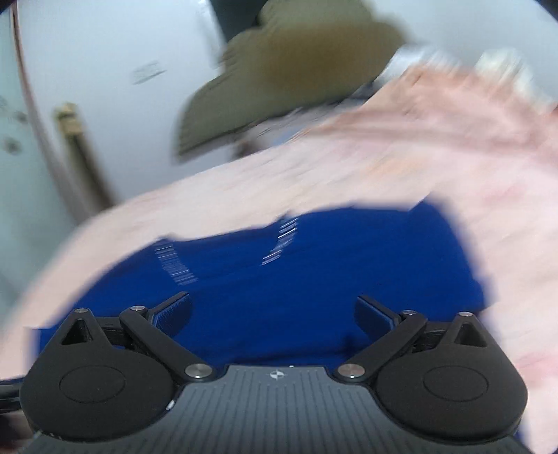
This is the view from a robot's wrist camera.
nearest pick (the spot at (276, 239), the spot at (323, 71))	the spot at (276, 239)
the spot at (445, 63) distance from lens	0.655 meters
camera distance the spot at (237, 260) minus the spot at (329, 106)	-1.027 meters
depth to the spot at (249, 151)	1.194 meters
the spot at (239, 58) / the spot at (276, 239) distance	1.311 meters
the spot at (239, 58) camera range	1.167 meters
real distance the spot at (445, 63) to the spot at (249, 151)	0.959 meters
